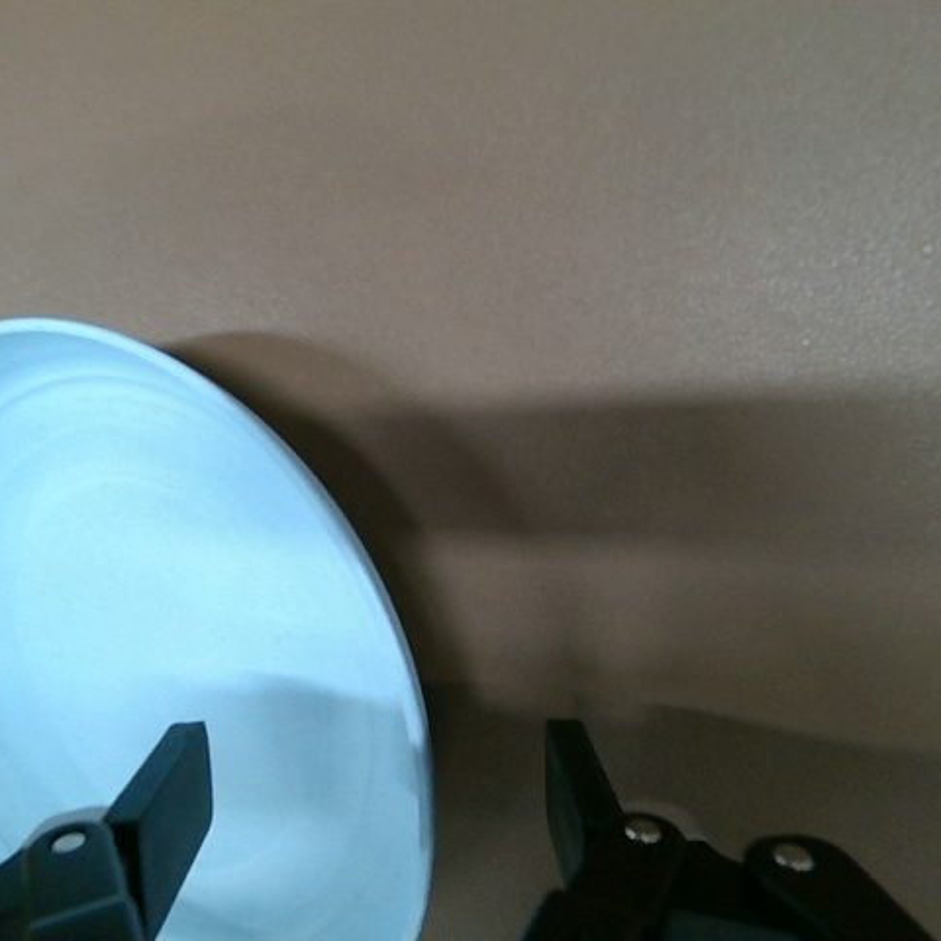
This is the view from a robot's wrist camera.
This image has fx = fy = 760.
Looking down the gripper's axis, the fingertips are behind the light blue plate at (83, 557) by 5.7 centimetres.
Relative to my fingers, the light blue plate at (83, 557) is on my left.
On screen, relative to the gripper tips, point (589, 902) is lower.
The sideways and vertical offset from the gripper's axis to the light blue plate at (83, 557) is 8.7 centimetres left and 2.9 centimetres up.
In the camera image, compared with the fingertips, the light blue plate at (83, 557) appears higher.
